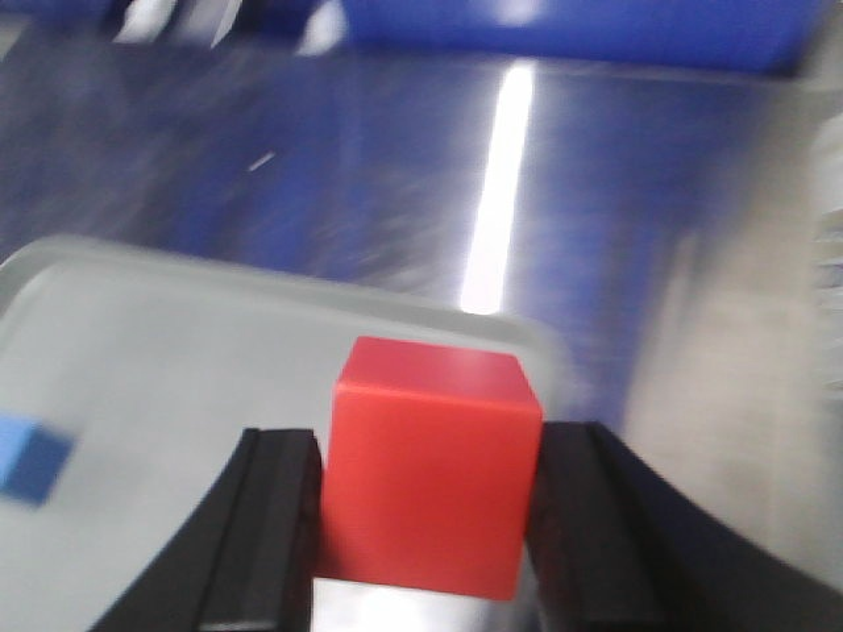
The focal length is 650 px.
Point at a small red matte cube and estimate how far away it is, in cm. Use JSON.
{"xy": [435, 441], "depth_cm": 9.7}
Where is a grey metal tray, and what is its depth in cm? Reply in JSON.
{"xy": [160, 342], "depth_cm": 36.1}
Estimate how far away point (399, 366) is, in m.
0.110
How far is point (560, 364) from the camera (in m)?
0.334
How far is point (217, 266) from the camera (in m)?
0.373
